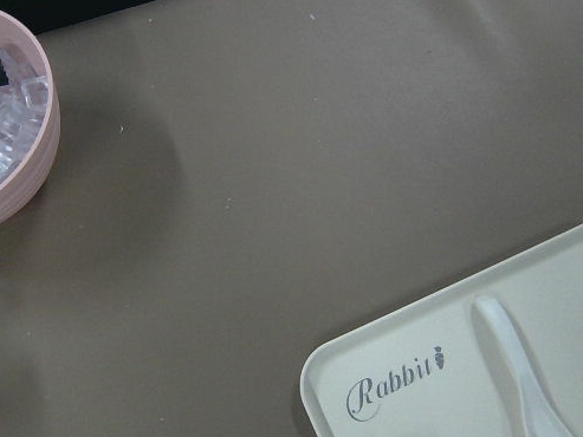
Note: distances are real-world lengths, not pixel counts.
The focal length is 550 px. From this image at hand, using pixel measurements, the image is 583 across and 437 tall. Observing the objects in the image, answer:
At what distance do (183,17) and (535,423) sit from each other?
477 millimetres

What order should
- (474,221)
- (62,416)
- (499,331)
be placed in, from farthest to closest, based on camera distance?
1. (474,221)
2. (499,331)
3. (62,416)

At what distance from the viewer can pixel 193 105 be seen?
0.512m

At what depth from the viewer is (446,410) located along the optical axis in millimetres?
420

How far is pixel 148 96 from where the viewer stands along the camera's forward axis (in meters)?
0.514

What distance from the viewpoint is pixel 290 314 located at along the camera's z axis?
0.444m

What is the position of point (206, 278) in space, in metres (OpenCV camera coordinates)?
(-0.070, 0.049, 0.452)

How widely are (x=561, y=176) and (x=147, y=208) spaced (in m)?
0.365

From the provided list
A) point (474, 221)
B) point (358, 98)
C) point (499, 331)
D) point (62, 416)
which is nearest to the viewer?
point (62, 416)

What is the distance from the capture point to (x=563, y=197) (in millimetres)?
491

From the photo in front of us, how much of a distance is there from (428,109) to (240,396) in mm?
307

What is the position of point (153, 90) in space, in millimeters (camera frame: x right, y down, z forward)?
(-131, -122, 517)

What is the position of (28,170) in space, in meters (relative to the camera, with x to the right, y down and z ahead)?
(-0.195, -0.036, 0.399)

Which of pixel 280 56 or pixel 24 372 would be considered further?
pixel 280 56

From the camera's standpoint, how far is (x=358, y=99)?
520 millimetres

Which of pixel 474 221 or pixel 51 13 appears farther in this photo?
pixel 51 13

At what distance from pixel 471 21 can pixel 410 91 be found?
10.6cm

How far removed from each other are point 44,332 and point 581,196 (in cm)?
46.6

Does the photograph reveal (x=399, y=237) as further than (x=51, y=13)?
No

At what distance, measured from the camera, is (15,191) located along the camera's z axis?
0.399 meters

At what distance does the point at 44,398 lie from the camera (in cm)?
41.2

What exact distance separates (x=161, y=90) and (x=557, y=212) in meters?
0.372

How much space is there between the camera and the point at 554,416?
42.1cm
